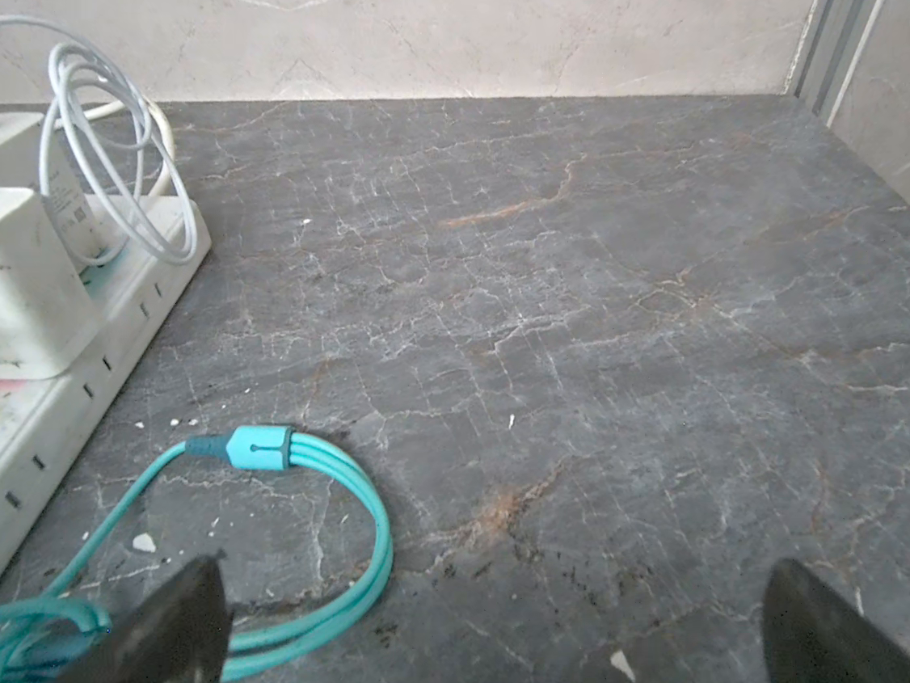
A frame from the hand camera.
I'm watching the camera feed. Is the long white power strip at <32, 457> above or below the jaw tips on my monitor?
The long white power strip at <32, 457> appears above the jaw tips in the shot.

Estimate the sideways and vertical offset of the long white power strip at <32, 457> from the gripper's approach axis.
Go 16.1 cm to the left and 4.7 cm down.

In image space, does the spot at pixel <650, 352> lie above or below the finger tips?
In the photo, the spot at pixel <650, 352> is above the finger tips.

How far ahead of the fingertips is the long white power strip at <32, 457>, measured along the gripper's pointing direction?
Estimated 7.5 cm.

